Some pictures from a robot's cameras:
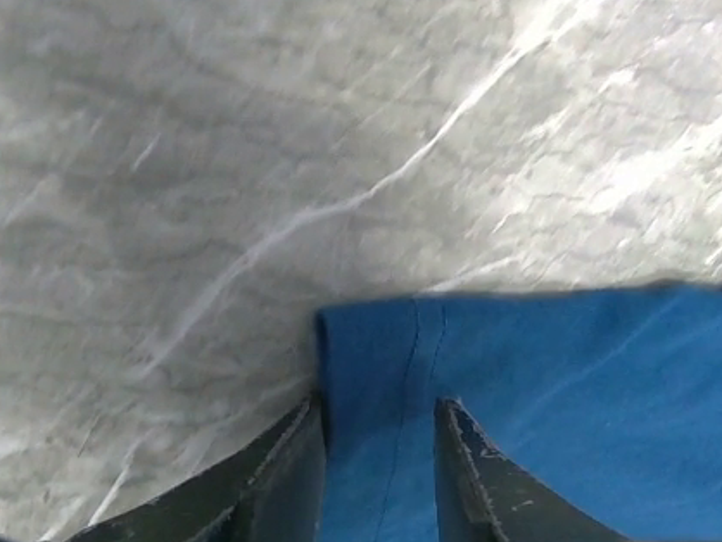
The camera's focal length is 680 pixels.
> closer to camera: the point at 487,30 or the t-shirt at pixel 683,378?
The point at 487,30
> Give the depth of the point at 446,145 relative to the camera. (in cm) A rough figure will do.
13 centimeters
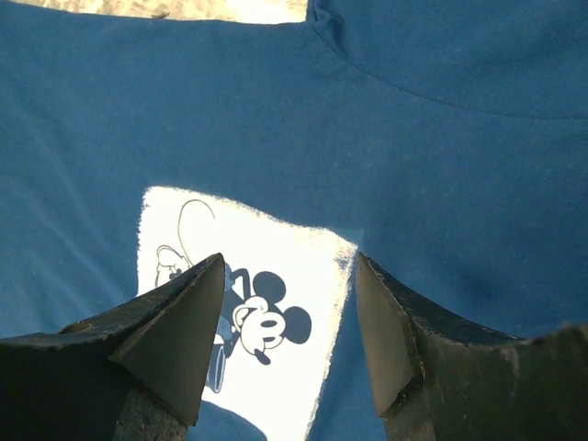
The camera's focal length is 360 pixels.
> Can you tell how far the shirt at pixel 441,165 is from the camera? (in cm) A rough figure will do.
20 centimeters
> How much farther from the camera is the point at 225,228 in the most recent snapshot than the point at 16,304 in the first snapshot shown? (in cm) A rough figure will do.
15 centimeters
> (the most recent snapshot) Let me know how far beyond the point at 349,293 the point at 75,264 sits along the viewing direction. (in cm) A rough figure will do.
9 centimeters
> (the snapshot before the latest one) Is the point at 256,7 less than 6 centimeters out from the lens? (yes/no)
No
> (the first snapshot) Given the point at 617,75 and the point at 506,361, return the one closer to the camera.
The point at 617,75
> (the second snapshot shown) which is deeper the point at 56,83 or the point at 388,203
The point at 56,83
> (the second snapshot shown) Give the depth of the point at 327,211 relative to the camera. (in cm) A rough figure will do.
23 centimeters
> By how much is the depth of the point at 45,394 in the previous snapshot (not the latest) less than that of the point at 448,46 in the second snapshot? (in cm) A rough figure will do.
7 centimeters
